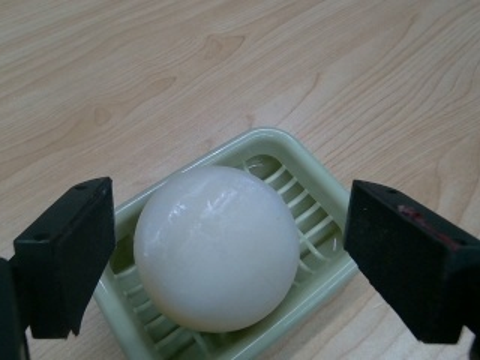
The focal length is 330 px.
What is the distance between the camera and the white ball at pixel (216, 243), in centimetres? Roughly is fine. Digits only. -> 12
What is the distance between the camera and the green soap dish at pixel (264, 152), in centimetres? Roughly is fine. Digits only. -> 18
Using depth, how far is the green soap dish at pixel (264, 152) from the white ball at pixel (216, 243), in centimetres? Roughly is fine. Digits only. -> 7
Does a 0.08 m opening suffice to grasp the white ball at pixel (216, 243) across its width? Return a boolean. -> True
